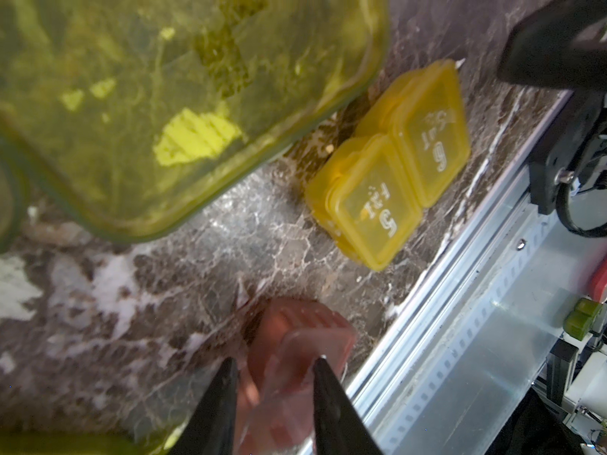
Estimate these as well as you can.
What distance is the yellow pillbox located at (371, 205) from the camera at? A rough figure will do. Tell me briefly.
I'd say 83 mm.
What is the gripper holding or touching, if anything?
Possibly the reddish plastic object between its fingers
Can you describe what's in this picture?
A gripper's dark fingers are near a reddish plastic object on a brown and white marbled surface, with small yellow lidded boxes, a larger see-through yellow-green container and a metal rail nearby.
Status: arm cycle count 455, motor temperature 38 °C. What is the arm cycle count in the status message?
The arm cycle count is 455.
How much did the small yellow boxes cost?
The photo doesn't show what they cost, so I can't tell.
